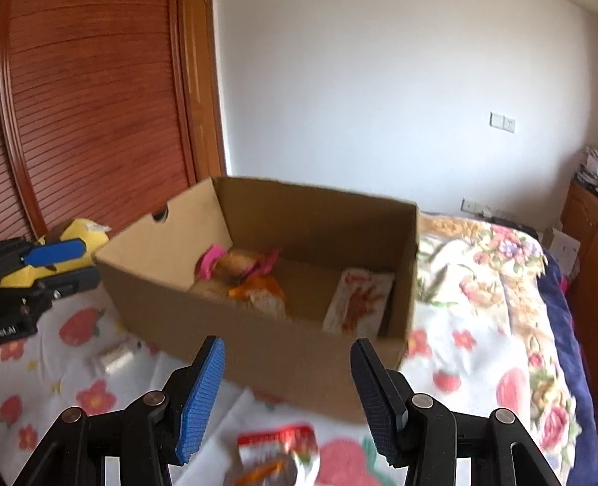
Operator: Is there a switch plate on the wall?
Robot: Yes, there is.
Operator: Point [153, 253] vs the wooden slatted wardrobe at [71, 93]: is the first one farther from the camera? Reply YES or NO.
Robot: NO
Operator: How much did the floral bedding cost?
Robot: The photo can't show what the bedding cost.
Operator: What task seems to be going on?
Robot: Robot grippers seem to be packing items into a cardboard box or taking them out.
